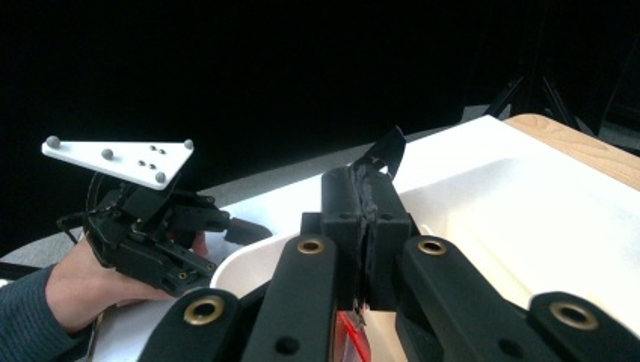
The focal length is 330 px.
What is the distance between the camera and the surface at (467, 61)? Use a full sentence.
The z-distance from the camera to the surface at (467, 61) is 1.276 m.
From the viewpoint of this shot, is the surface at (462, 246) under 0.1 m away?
No.
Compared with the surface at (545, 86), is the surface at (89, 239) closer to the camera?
Yes.
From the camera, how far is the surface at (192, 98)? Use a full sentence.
From the viewpoint of this photo, the surface at (192, 98) is 1.085 m away.
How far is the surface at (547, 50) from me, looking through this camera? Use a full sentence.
The range from the camera to the surface at (547, 50) is 1.179 m.
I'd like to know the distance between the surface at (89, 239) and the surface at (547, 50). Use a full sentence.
The distance of the surface at (89, 239) from the surface at (547, 50) is about 1.460 m.
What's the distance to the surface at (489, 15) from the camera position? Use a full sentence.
Relative to the camera, the surface at (489, 15) sits at a depth of 1.193 m.
